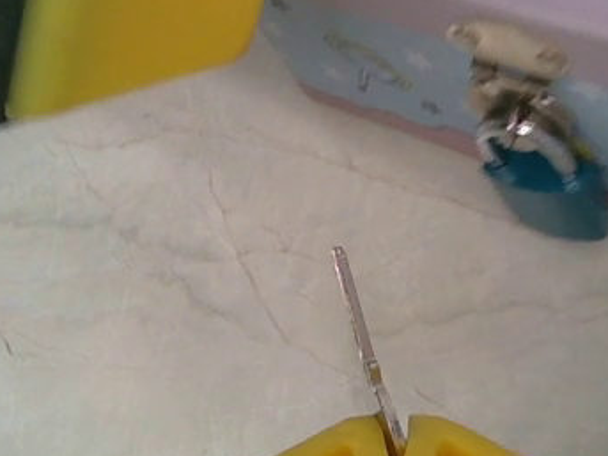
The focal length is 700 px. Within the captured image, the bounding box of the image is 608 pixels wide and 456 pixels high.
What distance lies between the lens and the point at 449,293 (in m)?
0.17

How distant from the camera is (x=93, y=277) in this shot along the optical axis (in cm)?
21.6

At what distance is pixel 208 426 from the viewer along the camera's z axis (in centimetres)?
18.4

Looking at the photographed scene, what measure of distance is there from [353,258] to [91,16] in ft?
0.38

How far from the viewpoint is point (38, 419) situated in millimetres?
205

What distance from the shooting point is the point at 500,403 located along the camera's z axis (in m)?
0.16

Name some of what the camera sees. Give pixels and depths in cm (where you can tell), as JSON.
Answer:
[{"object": "thin silvery key", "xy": [362, 332]}, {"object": "tiny dark blue padlock", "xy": [548, 188], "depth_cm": 14.7}]

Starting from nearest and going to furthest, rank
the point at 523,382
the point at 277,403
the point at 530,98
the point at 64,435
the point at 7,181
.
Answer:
the point at 530,98, the point at 523,382, the point at 277,403, the point at 64,435, the point at 7,181

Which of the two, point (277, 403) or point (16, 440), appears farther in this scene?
point (16, 440)

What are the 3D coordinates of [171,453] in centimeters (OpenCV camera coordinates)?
(-3.3, 5.7, 18.5)

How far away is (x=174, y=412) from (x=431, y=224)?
3.28 inches

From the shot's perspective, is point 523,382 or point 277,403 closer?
point 523,382

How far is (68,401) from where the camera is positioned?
203 mm

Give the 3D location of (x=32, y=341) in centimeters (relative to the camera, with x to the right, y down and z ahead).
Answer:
(-7.9, 3.3, 21.6)

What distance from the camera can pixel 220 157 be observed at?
214mm

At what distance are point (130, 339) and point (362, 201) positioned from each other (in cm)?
7.6

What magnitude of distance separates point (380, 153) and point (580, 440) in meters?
0.09

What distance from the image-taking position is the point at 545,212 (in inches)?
6.08
